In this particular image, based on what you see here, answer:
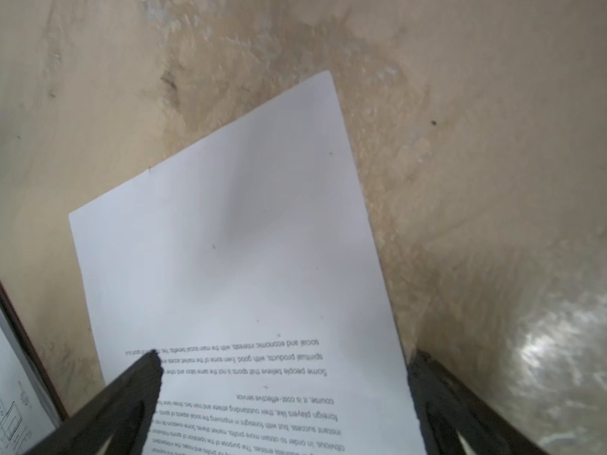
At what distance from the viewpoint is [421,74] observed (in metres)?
0.092

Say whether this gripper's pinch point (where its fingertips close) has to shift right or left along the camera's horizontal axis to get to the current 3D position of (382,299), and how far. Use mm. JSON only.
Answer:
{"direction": "right", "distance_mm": 39}

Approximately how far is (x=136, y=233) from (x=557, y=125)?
0.647 feet

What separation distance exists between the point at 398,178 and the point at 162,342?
0.526 feet

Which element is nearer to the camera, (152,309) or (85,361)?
(152,309)

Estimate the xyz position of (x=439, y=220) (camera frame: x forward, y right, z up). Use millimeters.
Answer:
(95, 48, 2)

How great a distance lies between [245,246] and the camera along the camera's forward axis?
12.6 centimetres

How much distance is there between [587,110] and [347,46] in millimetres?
75

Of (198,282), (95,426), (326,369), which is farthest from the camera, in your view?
(198,282)

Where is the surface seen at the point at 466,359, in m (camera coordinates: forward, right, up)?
(0.096, 0.057, -0.044)

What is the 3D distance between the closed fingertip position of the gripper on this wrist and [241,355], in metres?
0.048

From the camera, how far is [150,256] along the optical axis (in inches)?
5.98

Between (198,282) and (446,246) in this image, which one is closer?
(446,246)

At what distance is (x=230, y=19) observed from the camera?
0.116 metres

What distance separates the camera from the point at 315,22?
0.337 feet

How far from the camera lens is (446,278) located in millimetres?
95

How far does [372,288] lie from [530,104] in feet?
0.245

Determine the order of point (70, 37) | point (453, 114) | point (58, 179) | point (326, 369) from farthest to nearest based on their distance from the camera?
point (58, 179), point (70, 37), point (326, 369), point (453, 114)

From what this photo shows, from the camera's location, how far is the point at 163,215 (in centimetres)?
14.5

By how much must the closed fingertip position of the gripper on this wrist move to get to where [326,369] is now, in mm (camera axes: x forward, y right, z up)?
(22, 17, -10)

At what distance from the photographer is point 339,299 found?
0.111 meters

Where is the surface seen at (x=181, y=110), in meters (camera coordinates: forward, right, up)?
(0.132, -0.066, 0.059)

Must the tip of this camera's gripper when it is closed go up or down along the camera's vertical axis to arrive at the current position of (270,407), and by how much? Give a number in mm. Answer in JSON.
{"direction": "down", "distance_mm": 36}

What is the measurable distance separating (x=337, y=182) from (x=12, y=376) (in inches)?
14.36

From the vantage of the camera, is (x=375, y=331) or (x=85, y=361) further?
(x=85, y=361)

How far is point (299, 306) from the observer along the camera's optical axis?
118 millimetres

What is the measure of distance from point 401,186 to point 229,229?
0.081 m
